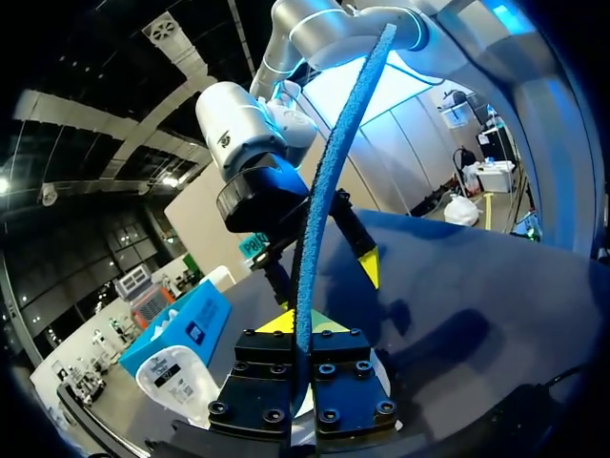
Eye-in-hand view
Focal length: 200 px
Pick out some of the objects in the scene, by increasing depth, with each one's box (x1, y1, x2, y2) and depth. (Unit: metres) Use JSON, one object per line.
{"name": "blue cardboard box", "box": [119, 281, 231, 377], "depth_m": 0.520}
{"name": "white plastic bag", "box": [443, 195, 478, 226], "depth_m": 1.300}

